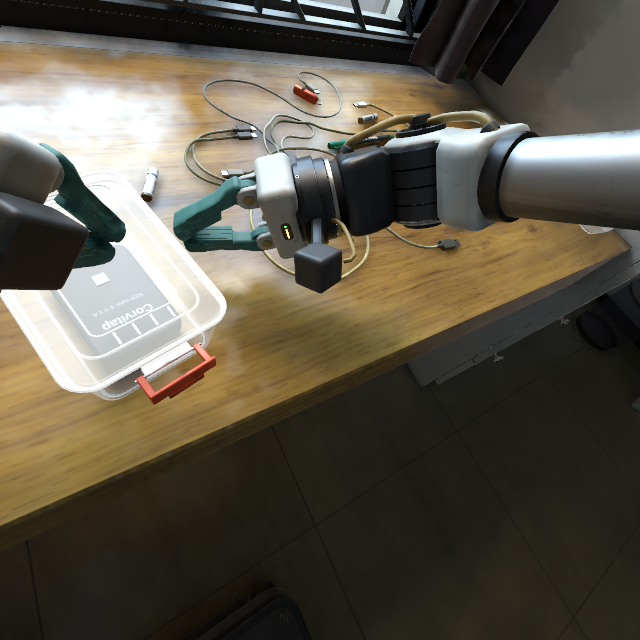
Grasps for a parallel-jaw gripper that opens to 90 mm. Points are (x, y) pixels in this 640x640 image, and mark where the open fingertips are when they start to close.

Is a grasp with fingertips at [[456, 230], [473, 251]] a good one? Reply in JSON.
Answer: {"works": false, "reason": "misses"}

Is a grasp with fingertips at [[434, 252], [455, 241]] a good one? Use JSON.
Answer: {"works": false, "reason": "slips"}

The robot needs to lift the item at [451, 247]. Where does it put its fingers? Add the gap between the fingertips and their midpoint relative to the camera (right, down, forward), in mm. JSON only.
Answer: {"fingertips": [[435, 237], [449, 257]], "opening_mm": 36, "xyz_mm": [167, -100, 454]}

